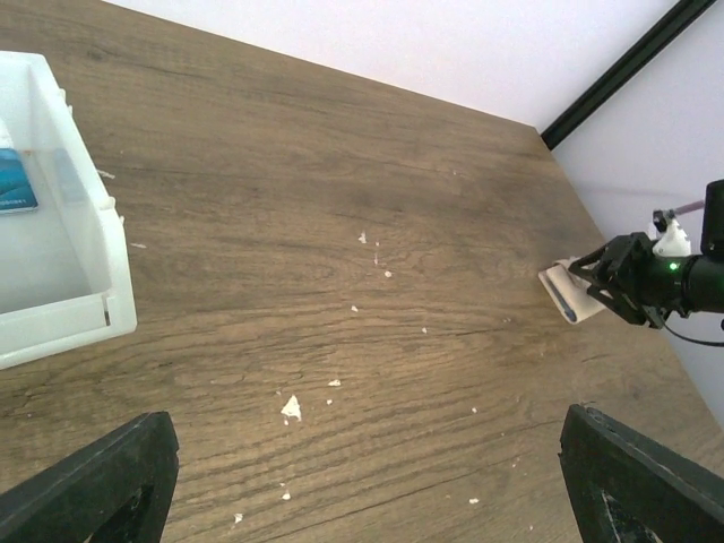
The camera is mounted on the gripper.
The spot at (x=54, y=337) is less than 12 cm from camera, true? no
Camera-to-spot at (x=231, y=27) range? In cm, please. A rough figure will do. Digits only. 52
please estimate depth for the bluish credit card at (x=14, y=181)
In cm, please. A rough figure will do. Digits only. 30
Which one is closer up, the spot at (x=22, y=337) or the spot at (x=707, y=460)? spot at (x=22, y=337)
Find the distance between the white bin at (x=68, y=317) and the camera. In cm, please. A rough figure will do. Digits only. 24
